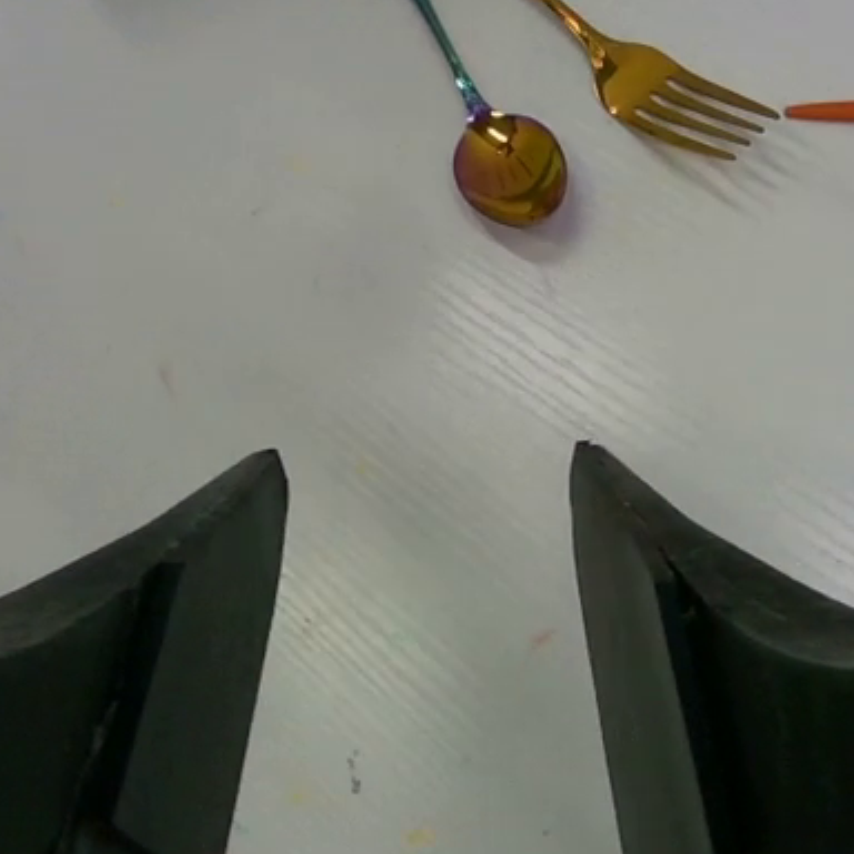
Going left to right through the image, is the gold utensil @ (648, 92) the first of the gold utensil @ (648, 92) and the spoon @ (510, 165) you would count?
no
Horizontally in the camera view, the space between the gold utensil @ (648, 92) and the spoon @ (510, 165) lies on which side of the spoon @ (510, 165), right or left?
right
